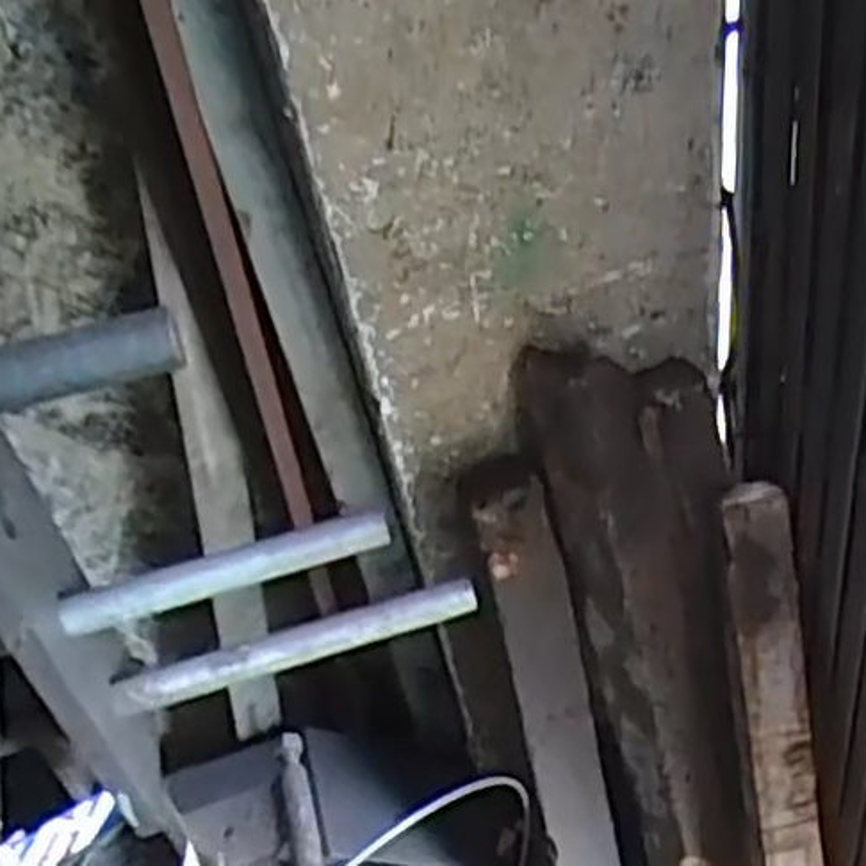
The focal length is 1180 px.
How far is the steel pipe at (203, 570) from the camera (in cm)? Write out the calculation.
Edge pixels: (58, 622), (388, 524)
Physical size ~ 22.7 cm
Size in the image = sqrt((388 - 58)**2 + (622 - 524)**2) = 344 px
Distance = focal length * physical size / size in the image = 1180 * 22.7 / 344 = 77.9 cm
